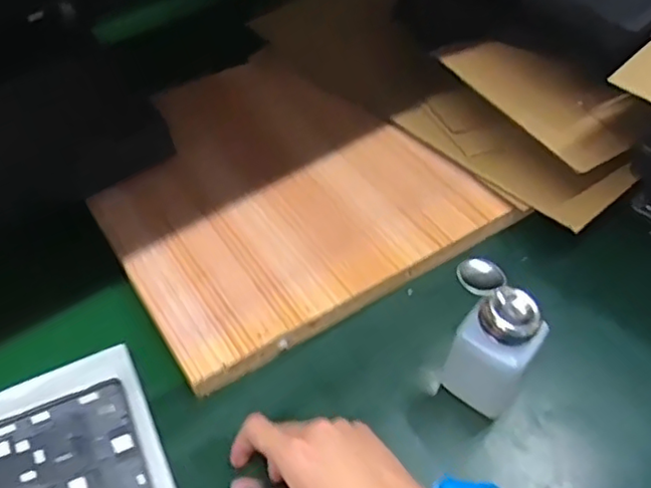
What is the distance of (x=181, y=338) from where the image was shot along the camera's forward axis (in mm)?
511

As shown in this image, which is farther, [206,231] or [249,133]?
[249,133]

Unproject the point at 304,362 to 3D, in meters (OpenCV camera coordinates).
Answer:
(-0.017, 0.098, 0.526)

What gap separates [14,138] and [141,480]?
1.503 ft

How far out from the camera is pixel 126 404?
492mm

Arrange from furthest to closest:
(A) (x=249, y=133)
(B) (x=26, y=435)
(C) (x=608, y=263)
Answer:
(A) (x=249, y=133)
(C) (x=608, y=263)
(B) (x=26, y=435)

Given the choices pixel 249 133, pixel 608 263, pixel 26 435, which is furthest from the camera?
pixel 249 133

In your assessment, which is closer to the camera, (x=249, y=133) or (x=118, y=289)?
(x=118, y=289)

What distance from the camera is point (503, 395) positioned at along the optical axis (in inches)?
18.51

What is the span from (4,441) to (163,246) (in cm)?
19.9

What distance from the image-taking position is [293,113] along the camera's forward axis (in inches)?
27.35

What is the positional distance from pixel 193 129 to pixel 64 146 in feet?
0.580

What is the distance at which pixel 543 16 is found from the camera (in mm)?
589

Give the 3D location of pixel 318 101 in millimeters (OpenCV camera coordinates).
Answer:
(-7, -158, 709)

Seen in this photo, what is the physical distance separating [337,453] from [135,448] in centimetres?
16.3

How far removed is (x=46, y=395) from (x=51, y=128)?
0.358m

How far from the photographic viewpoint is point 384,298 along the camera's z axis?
0.558 meters

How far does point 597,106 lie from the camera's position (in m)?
0.606

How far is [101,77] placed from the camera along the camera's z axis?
74.7cm

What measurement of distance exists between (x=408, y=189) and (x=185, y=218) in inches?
8.51

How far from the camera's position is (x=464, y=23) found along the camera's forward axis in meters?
1.219

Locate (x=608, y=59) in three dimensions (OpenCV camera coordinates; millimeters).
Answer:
(251, -163, 566)

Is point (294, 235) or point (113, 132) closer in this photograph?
point (294, 235)
